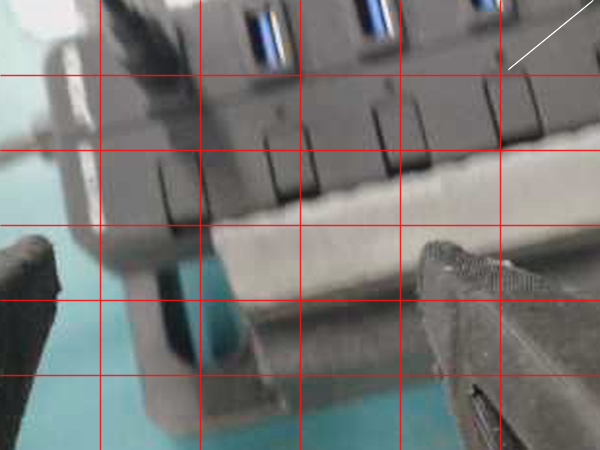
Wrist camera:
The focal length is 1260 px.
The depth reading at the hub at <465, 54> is 23.3 cm.
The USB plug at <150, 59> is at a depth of 22.4 cm.
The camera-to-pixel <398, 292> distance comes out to 22.9 cm.
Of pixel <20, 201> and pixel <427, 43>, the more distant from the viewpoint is pixel <20, 201>.
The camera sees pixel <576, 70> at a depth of 22.9 cm.
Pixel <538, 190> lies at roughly 22.4 cm from the camera.
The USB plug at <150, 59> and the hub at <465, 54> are 5.7 cm apart.
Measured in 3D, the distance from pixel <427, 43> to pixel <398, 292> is 4.6 cm.
